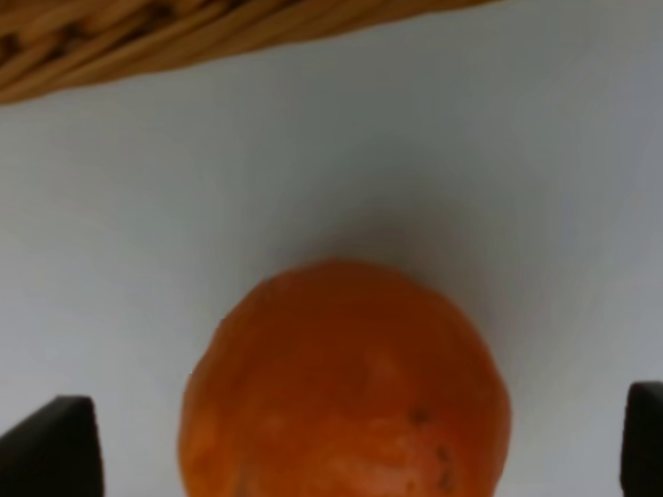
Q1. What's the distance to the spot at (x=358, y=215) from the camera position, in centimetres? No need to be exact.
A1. 19 cm

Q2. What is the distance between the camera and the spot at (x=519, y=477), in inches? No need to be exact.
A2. 8 in

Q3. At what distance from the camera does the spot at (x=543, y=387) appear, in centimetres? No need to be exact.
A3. 20 cm

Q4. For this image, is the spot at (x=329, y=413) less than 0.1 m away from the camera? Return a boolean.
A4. false

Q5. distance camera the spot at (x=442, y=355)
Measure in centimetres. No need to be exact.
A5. 15 cm

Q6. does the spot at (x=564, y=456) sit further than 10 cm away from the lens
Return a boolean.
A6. true

